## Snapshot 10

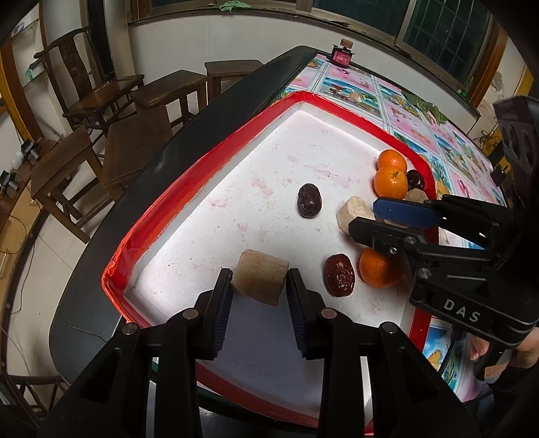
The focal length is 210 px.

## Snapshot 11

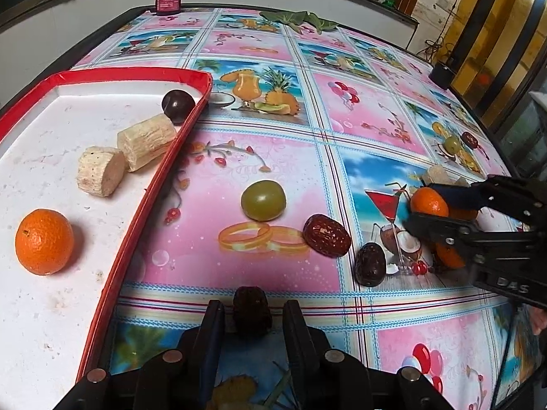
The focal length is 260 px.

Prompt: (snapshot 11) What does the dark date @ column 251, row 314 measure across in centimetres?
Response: 1.8 cm.

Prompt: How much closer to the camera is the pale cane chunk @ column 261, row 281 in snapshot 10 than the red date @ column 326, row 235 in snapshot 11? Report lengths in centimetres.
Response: 3.4 cm.

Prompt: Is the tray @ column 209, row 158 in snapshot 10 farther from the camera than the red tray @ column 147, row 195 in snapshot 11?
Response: Yes.

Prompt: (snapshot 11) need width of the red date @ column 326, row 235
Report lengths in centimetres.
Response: 2.2 cm.

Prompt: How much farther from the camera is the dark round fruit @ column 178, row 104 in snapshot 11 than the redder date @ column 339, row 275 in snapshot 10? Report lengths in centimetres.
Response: 4.6 cm.

